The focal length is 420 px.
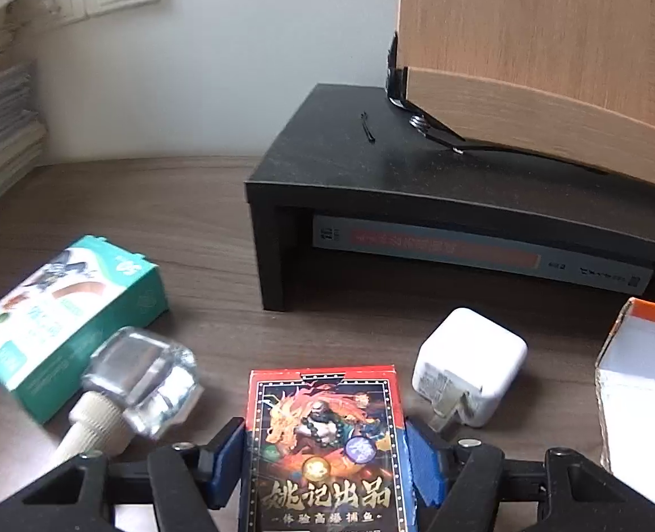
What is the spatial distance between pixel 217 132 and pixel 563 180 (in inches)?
12.65

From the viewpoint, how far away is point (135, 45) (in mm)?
350

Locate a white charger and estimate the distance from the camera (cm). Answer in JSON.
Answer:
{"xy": [471, 364], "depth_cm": 16.4}

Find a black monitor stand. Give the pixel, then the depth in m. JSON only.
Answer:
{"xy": [434, 183], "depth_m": 0.187}

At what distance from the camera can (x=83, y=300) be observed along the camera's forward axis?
18.6 centimetres

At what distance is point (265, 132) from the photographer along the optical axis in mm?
396

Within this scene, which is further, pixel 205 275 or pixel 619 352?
pixel 205 275

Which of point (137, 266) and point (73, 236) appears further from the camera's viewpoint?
point (73, 236)

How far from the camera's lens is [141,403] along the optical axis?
0.154 m

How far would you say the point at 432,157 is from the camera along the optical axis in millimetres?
210

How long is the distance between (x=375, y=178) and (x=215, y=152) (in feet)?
0.907

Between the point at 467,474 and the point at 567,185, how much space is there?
179 mm

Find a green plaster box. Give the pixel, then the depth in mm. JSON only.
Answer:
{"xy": [65, 319], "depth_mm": 176}

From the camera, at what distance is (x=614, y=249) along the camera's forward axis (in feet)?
0.568

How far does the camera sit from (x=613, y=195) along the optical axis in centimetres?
19.5

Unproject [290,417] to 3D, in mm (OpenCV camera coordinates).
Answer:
(-12, 49, 132)

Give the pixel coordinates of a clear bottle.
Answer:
(139, 381)

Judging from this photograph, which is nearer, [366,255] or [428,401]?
[428,401]

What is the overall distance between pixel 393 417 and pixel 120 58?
421 millimetres

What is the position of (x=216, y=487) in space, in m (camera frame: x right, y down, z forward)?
(-0.027, 0.052, 0.088)

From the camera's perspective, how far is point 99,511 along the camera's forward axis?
0.193 ft
